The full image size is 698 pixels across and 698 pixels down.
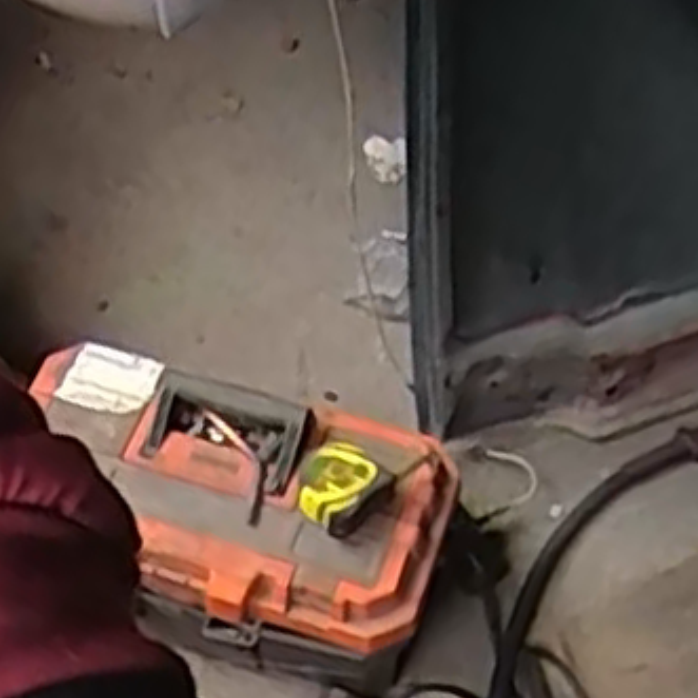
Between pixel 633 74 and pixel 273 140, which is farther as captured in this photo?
pixel 273 140

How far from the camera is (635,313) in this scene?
4.468ft

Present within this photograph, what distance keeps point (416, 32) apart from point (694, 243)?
1.517 feet

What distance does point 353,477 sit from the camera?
1.098 m

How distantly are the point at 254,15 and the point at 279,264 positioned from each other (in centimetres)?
37.9

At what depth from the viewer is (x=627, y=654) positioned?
1.264 m

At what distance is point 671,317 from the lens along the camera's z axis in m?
1.382

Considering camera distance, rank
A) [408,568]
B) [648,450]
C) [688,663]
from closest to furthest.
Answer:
[408,568] < [688,663] < [648,450]

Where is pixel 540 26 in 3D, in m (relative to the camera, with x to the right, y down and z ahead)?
(0.154, -0.261, 1.105)

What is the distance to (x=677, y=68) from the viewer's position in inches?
45.82

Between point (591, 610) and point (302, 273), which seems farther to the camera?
point (302, 273)

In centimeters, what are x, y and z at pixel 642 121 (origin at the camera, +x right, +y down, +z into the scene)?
(25.4, -19.8, 119.6)

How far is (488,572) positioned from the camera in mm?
1314

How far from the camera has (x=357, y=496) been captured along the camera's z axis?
3.599 feet

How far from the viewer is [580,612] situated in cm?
128.8

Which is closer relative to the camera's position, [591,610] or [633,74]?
[633,74]

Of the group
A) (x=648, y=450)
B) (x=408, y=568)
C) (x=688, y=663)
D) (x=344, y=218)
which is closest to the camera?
(x=408, y=568)

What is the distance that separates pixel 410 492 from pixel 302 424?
0.106m

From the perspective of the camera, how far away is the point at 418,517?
1133mm

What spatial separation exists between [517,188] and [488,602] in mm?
395

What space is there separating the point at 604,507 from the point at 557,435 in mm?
85

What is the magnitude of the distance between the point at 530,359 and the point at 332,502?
0.324m

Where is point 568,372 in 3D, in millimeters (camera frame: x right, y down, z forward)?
(217, 23, 1363)
